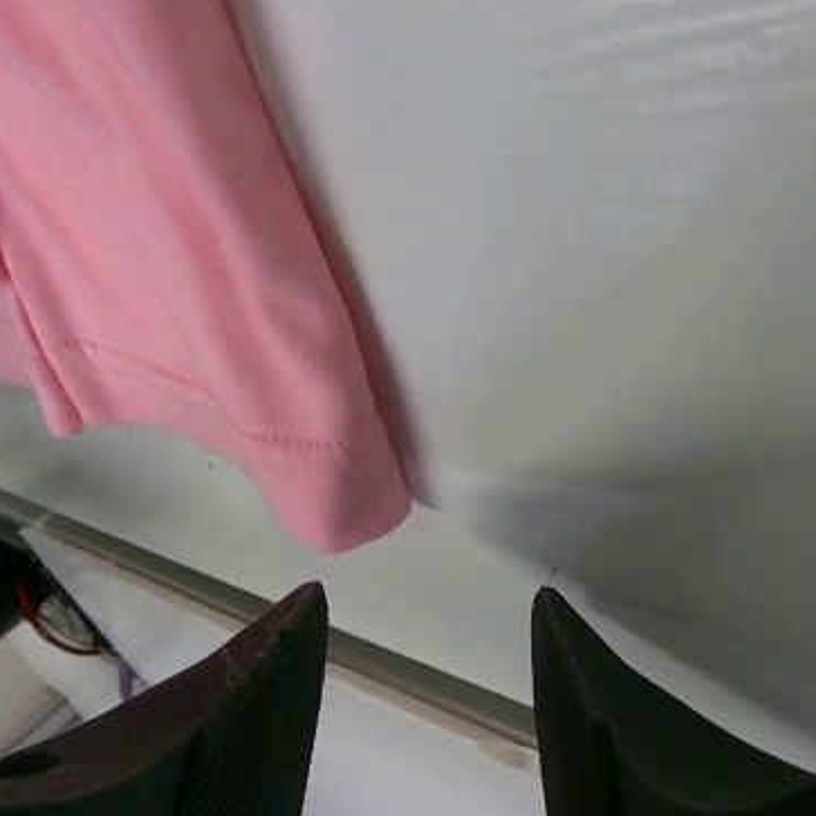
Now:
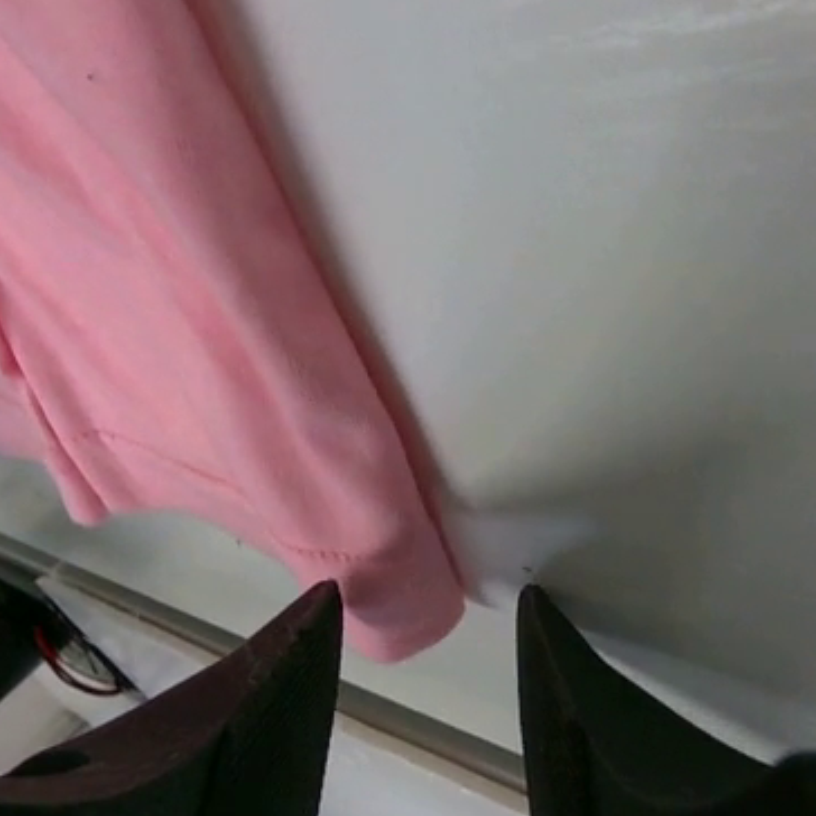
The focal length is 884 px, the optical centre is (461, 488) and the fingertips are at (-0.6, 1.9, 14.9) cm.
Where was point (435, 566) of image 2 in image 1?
[380, 456]
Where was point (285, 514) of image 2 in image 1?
[243, 398]
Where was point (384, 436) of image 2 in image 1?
[337, 316]
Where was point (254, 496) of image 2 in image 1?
[217, 388]
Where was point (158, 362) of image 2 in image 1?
[134, 254]
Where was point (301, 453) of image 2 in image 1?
[259, 332]
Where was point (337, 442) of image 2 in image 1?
[291, 317]
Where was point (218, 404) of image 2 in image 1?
[186, 292]
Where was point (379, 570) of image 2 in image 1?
[326, 453]
